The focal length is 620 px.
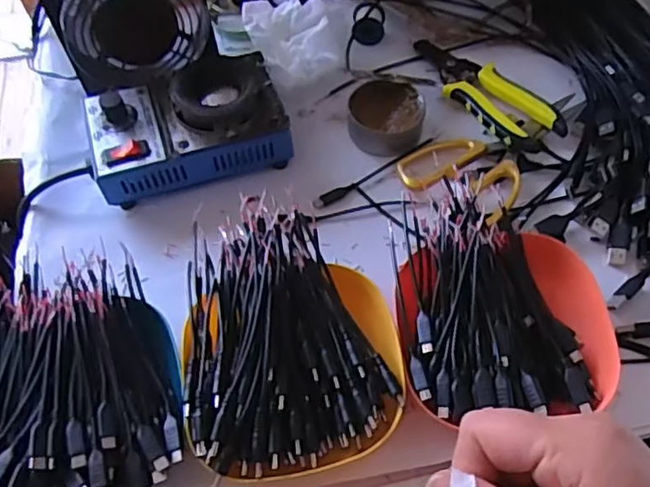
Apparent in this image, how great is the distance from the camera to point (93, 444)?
357mm

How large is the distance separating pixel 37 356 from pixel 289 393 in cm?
15.9

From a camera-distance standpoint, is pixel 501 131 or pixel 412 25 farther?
pixel 412 25

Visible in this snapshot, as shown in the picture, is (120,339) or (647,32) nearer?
(120,339)

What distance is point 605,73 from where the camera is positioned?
53.1cm

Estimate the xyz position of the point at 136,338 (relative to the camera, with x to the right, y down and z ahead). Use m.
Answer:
(-0.120, 0.061, 0.407)

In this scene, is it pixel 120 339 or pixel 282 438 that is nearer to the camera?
pixel 282 438

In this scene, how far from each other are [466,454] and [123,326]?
26.2 cm

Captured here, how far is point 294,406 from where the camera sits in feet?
1.213

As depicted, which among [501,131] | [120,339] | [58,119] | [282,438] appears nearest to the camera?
[282,438]

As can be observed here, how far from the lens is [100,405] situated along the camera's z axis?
37.6cm

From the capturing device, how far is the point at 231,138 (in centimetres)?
49.2

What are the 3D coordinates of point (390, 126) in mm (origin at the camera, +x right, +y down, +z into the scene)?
(55, -97, 530)

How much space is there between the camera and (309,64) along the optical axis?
540 millimetres

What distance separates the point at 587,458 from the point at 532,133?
363 millimetres

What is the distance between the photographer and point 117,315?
1.358 ft

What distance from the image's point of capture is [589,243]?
46.3 centimetres

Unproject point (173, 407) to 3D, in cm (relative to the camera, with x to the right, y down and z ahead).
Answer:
(-9.1, 10.0, 38.1)

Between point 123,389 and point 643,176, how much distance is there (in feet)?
1.310

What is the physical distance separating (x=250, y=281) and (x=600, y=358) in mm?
231

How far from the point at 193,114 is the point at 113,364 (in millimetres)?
203

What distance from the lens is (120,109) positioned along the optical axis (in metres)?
0.496

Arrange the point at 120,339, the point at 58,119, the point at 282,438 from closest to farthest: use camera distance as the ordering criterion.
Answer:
the point at 282,438, the point at 120,339, the point at 58,119
